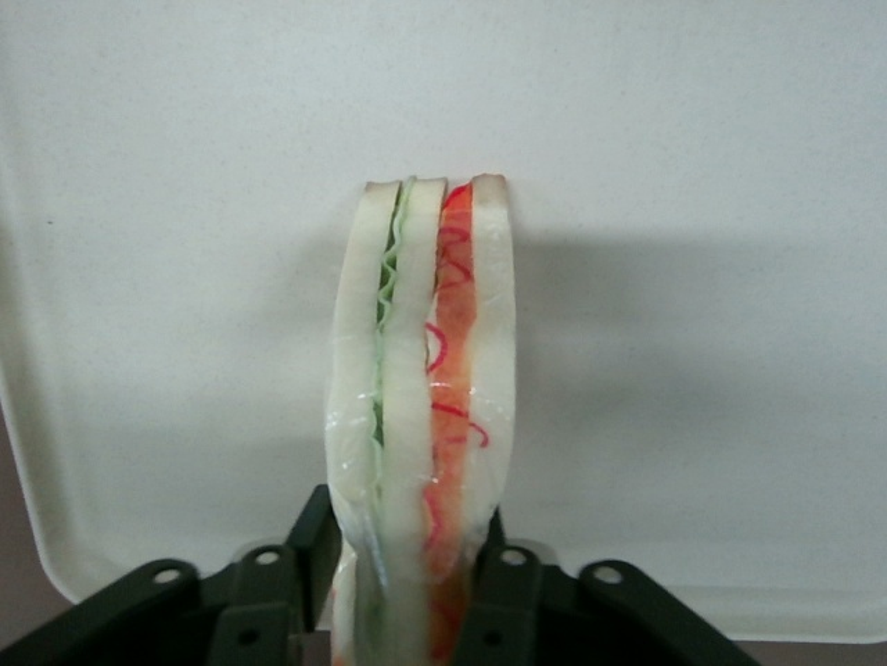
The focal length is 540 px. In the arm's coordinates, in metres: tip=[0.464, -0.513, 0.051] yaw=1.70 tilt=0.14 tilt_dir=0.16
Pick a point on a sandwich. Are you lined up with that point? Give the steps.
Sandwich: at (423, 387)
Going straight down, the gripper lands at: (407, 512)
Offset right in the image ≈ 0.007 m
Offset up in the image ≈ 0.047 m
Image right, in the arm's axes = (cos(yaw), sin(yaw)) = (cos(1.70), sin(1.70)) = (-0.129, 0.992)
Image up, in the arm's axes = (-sin(yaw), cos(yaw)) = (-0.992, -0.129)
Move = offset right × image right + offset up × image up = 0.007 × (-0.129, 0.992) + 0.047 × (-0.992, -0.129) = (-0.048, 0.001) m
Goal = tip + move = (0.464, -0.513) + (-0.048, 0.001) = (0.416, -0.512) m
Distance to move = √((-0.048)² + 0.001²) = 0.048 m
Lined up (within 0.02 m)? 0.048 ≥ 0.02, so no
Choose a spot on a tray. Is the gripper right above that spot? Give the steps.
Tray: at (693, 278)
Going straight down, the gripper lands at: (407, 512)
Offset right in the image ≈ 0.102 m
Offset up in the image ≈ 0.061 m
Image right, in the arm's axes = (cos(yaw), sin(yaw)) = (cos(1.70), sin(1.70)) = (-0.129, 0.992)
Image up, in the arm's axes = (-sin(yaw), cos(yaw)) = (-0.992, -0.129)
Move = offset right × image right + offset up × image up = 0.102 × (-0.129, 0.992) + 0.061 × (-0.992, -0.129) = (-0.074, 0.093) m
Goal = tip + move = (0.464, -0.513) + (-0.074, 0.093) = (0.390, -0.420) m
Distance to move = √((-0.074)² + 0.093²) = 0.119 m
Lined up (within 0.02 m)? 0.119 ≥ 0.02, so no
